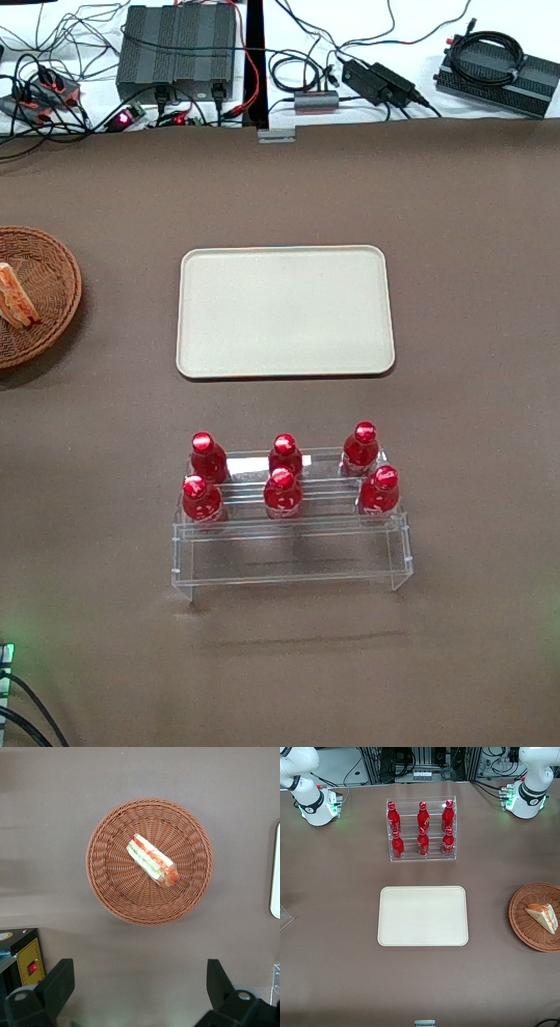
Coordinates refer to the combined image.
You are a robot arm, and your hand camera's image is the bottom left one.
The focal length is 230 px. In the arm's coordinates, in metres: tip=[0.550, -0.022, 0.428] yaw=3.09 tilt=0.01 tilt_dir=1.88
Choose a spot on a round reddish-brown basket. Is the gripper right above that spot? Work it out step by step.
Round reddish-brown basket: at (111, 892)
Going straight down, the gripper lands at: (152, 882)
Offset right in the picture ≈ -0.103 m
Offset up in the picture ≈ -0.023 m
Picture right, in the arm's axes = (cos(yaw), sin(yaw)) = (cos(3.09), sin(3.09)) = (-0.999, 0.052)
Picture up, in the arm's axes = (-sin(yaw), cos(yaw)) = (-0.052, -0.999)
Move = offset right × picture right + offset up × picture up = -0.103 × (-0.999, 0.052) + (-0.023) × (-0.052, -0.999) = (0.104, 0.018) m
Target = tip + move = (0.550, -0.022) + (0.104, 0.018) = (0.654, -0.004) m
Length of the move = √(0.104² + 0.018²) = 0.106 m
Lined up (within 0.02 m)? 0.106 ≥ 0.02, so no
